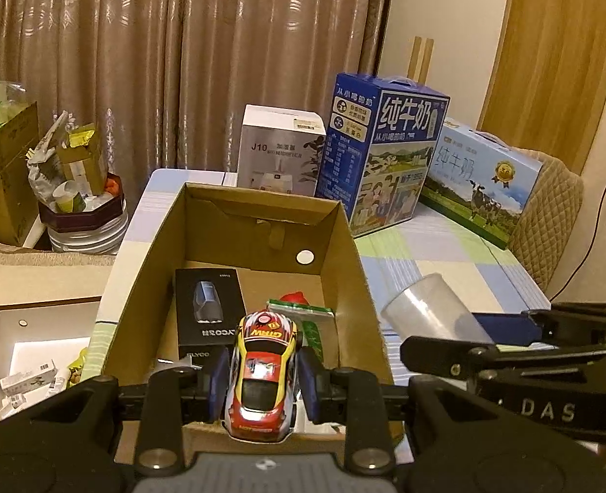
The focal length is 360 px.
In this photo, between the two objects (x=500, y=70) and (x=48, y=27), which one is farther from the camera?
(x=48, y=27)

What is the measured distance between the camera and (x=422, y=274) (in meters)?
0.621

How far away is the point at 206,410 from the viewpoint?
0.096 m

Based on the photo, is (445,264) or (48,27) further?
(48,27)

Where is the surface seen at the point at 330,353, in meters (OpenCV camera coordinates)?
(0.032, 0.117, 0.391)

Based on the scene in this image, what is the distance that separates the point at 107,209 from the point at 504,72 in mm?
1224

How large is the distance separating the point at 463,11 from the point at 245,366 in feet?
3.683

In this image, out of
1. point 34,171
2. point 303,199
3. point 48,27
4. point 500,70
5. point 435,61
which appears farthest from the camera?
point 48,27

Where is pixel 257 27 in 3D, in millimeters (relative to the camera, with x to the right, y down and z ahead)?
(-172, -941, 1354)

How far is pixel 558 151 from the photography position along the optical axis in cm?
90.0

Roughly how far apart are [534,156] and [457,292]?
0.575 meters

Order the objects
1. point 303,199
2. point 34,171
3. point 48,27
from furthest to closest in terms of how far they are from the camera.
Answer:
point 48,27 > point 34,171 > point 303,199

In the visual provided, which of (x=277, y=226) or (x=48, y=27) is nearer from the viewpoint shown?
(x=277, y=226)

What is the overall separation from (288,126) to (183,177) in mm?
301

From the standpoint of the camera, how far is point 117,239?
1097 millimetres

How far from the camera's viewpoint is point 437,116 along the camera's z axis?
631 mm

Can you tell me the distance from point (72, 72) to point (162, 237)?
1.458 metres

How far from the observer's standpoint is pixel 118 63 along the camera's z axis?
1295 millimetres

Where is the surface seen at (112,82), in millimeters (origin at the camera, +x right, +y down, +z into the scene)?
(-817, -742, 1337)

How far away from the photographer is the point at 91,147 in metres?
0.956

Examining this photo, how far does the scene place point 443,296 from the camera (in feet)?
0.627

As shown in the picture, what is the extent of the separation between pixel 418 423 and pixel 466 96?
1016mm

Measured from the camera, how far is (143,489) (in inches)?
1.83
